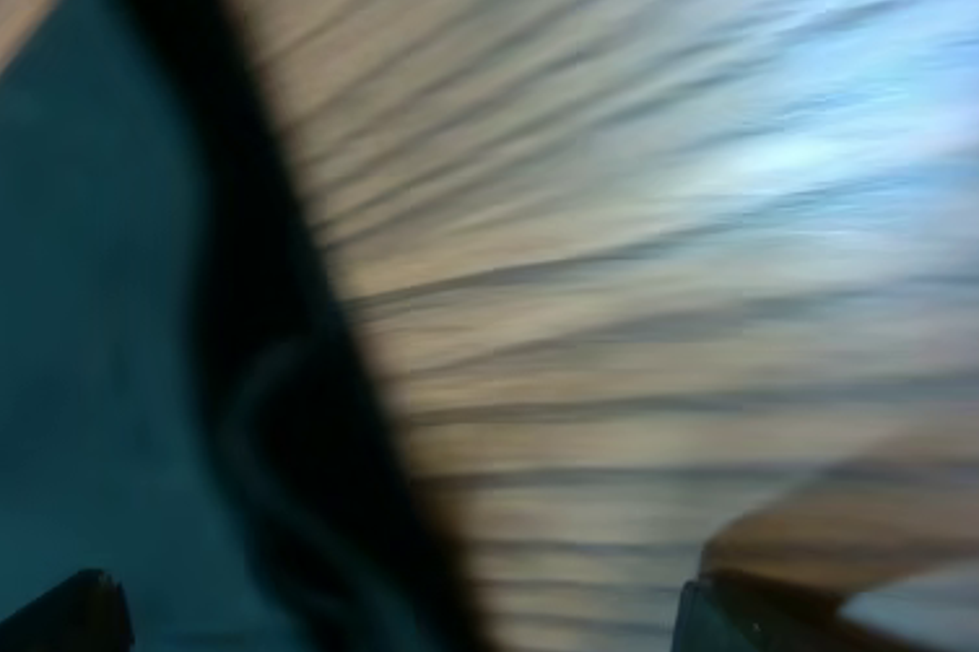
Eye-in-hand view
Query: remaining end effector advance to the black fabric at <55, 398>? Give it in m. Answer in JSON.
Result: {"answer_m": 0.080}
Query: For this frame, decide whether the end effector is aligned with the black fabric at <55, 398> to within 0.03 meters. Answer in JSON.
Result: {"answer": false}
